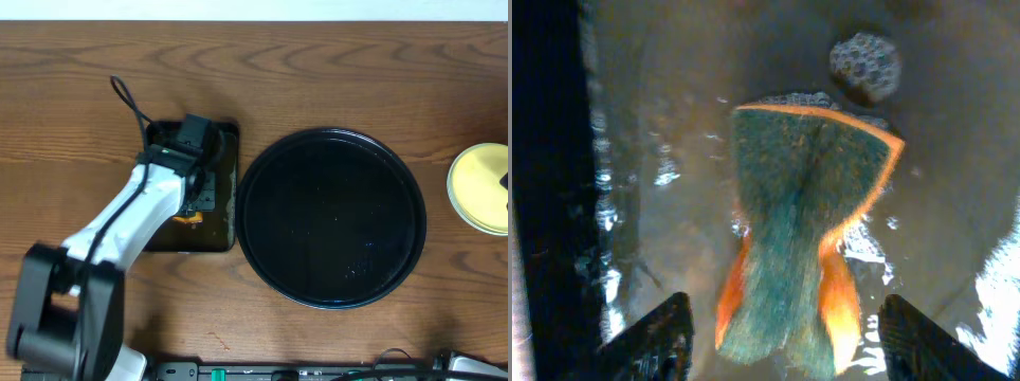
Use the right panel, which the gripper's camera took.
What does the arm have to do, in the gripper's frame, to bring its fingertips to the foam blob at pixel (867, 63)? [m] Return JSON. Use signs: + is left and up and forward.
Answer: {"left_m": -0.030, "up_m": 0.059, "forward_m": 0.060}
